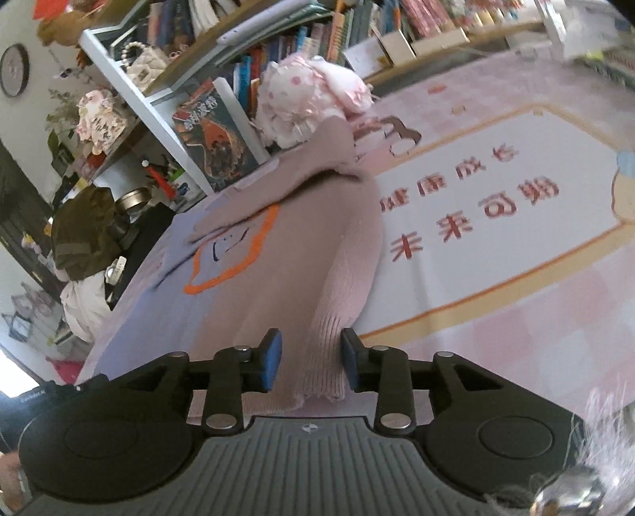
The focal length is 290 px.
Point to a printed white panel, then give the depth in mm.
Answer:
(495, 222), 164 mm

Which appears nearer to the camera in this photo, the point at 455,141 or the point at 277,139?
the point at 455,141

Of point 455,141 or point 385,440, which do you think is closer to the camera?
point 385,440

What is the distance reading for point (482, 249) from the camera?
0.521 feet

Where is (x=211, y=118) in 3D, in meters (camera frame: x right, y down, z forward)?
(-0.210, -0.322, 0.575)

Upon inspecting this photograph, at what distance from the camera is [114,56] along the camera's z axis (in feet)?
1.599

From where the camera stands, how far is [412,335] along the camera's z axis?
15.0cm

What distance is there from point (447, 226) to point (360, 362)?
0.138 metres

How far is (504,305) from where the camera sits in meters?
0.127

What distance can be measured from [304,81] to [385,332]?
18.78 inches

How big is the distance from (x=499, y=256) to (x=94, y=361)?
61.9 centimetres

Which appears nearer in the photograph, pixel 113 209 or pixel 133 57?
pixel 133 57

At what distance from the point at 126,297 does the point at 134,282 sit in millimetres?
47

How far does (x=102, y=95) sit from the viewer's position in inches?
22.11

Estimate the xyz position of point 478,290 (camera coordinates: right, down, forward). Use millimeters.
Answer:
(94, 14, 143)

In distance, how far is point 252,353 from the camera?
0.318ft

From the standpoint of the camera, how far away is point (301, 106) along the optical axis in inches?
19.47

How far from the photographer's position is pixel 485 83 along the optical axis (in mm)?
320
